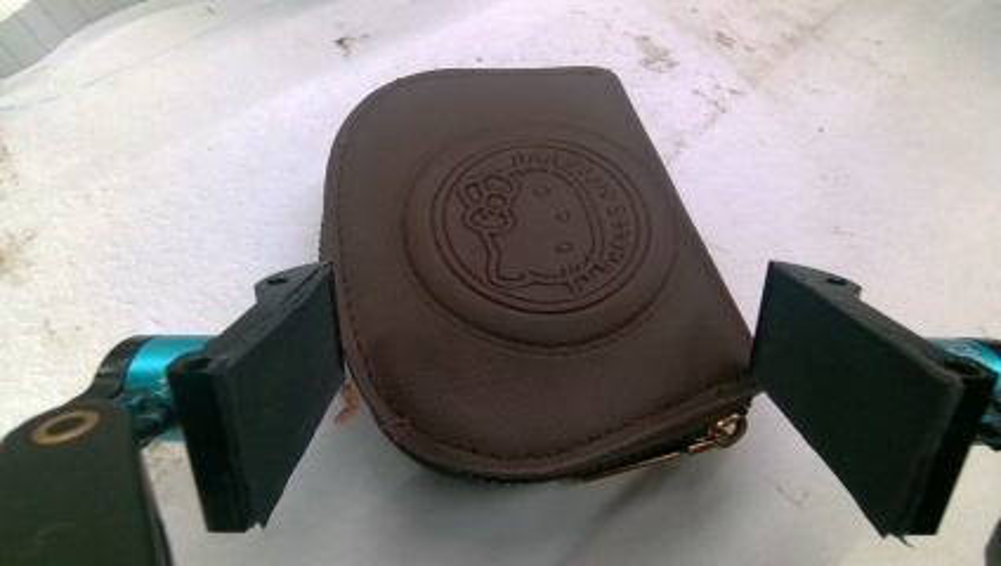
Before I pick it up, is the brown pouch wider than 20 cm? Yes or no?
No.
